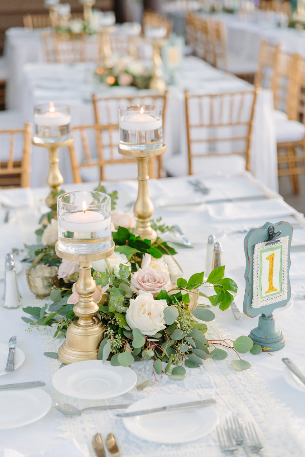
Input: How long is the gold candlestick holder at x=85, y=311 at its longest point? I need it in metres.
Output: around 0.21 m
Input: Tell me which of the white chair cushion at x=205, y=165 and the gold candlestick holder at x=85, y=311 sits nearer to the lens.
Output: the gold candlestick holder
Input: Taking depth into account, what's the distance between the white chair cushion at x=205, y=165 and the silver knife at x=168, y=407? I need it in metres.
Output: around 2.52 m
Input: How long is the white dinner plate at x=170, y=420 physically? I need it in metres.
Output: around 0.17 m
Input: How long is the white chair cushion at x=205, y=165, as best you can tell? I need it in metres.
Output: around 0.38 m
